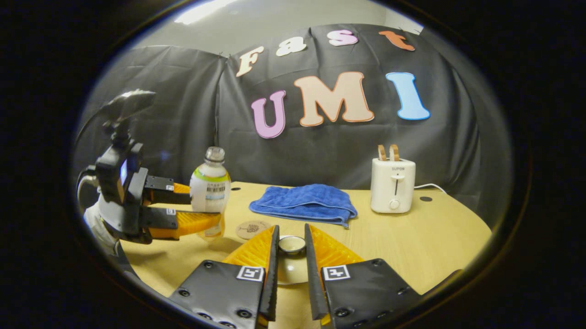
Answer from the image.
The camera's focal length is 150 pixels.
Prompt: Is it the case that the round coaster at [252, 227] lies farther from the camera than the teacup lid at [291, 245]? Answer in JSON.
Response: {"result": true}

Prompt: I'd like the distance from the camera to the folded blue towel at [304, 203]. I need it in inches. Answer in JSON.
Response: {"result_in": 16.4}

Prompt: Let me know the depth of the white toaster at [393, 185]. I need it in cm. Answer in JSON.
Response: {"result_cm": 32.9}

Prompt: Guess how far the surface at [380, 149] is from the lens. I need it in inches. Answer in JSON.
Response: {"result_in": 16.6}

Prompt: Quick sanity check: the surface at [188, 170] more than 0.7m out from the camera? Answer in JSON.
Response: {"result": true}

